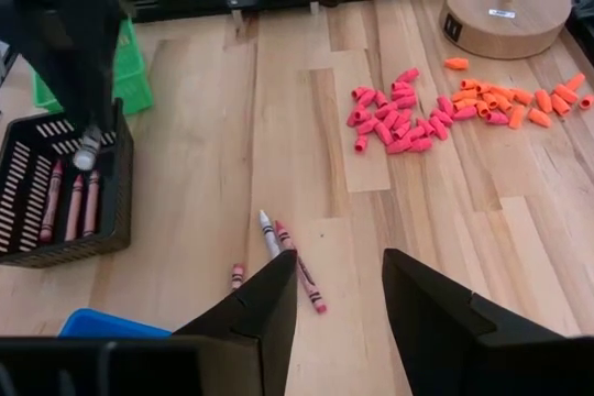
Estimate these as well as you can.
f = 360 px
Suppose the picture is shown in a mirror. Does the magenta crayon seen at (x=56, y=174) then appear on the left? no
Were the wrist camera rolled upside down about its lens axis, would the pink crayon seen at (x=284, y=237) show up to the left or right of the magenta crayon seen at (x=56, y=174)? left
